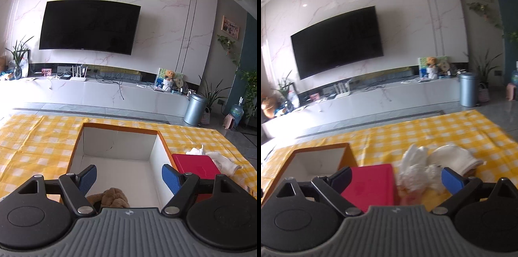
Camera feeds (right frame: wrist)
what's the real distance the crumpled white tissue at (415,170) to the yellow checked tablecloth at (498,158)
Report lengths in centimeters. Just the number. 28.6
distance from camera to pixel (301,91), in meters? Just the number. 1.862
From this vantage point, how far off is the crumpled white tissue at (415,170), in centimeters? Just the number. 28.6
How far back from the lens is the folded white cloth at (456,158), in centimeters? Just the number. 34.8
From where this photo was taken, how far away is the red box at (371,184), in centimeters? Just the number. 24.2
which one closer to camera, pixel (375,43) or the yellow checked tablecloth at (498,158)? yellow checked tablecloth at (498,158)
